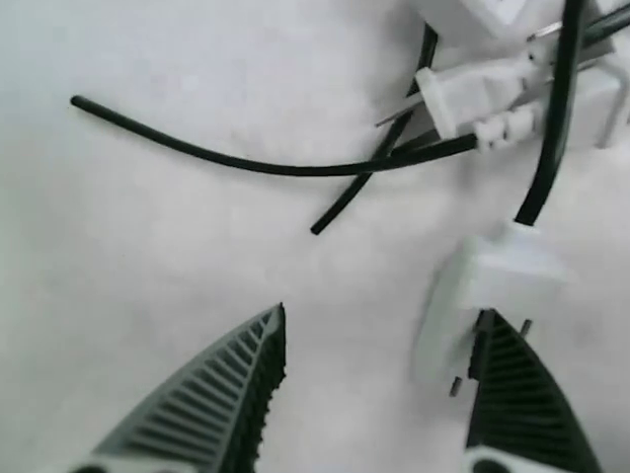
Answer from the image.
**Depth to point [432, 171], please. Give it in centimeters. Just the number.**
14

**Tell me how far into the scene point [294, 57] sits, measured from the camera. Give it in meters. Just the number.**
0.14

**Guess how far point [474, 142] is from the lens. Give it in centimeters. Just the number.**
12

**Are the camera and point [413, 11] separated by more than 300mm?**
no

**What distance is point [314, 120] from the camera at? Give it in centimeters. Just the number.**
14

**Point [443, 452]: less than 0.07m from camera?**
no

